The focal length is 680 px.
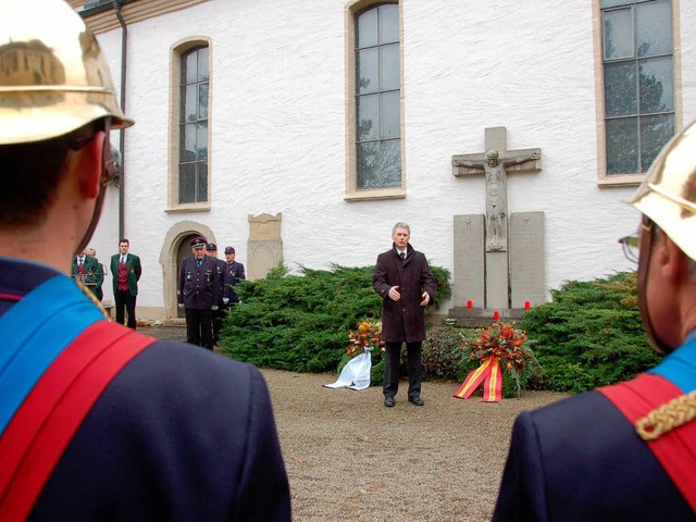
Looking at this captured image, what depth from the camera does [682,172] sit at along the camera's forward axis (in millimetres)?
1131

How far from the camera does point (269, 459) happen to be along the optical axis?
1045 millimetres

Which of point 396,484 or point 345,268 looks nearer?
point 396,484

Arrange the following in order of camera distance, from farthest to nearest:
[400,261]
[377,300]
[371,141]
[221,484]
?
[371,141], [377,300], [400,261], [221,484]

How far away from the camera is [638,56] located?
11430 mm

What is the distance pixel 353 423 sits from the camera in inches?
263

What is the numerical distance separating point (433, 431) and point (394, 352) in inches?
52.4

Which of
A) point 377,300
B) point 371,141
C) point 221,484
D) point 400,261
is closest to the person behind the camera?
point 221,484

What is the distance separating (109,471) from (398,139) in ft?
41.9

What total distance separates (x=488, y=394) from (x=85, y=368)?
7.47 meters

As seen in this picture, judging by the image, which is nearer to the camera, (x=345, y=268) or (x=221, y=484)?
(x=221, y=484)

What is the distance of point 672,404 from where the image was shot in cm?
103

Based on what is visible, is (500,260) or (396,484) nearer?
(396,484)

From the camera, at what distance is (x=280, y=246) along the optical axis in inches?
547

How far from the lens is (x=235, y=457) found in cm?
100

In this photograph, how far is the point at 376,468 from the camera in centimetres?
508

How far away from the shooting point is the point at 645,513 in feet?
3.38

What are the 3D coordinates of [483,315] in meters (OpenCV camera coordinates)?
(2.22, 0.90, 11.14)

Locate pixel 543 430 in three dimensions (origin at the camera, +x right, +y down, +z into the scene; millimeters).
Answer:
(319, 276, 1111)

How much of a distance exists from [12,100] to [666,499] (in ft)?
3.71

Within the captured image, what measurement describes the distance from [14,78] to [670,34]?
40.1ft

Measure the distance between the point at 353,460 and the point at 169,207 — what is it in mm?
11358

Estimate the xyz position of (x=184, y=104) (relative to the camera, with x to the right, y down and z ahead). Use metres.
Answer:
(-3.84, -3.66, 15.97)
